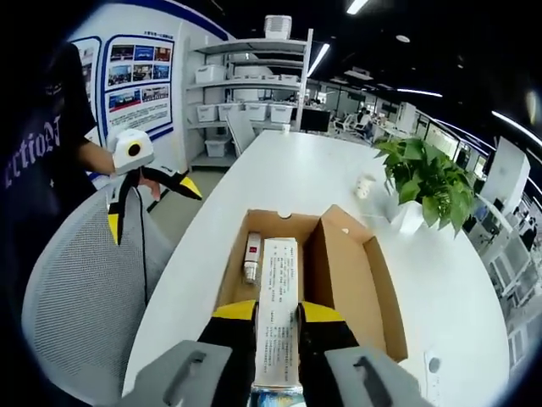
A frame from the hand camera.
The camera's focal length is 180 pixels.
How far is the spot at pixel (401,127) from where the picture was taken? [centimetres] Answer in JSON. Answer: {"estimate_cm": 450.6}
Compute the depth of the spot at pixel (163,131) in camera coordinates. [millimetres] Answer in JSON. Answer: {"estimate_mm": 1473}
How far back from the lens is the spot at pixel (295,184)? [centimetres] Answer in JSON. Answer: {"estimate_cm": 65.1}
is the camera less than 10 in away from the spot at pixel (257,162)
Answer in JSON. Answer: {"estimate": false}
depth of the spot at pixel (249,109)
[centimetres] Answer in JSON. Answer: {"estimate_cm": 190.3}
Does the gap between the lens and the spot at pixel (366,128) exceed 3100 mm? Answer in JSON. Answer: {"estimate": true}
